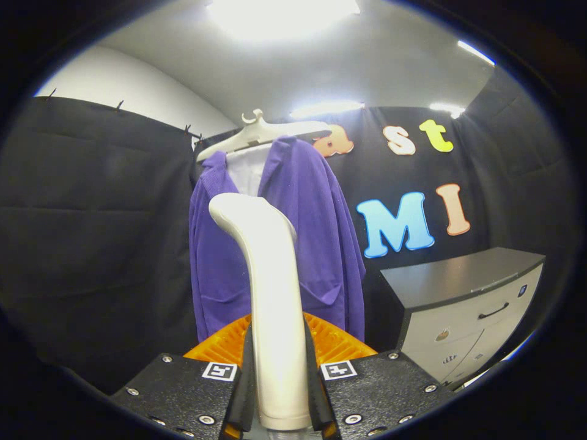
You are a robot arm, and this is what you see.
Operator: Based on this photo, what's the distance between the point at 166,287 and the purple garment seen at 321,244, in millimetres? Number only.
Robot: 834
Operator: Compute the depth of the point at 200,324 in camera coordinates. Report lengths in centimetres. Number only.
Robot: 40.2
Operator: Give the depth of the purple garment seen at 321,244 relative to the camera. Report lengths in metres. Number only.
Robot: 0.371
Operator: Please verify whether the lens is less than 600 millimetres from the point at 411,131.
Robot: No.
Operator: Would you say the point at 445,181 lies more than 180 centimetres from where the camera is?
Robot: No.
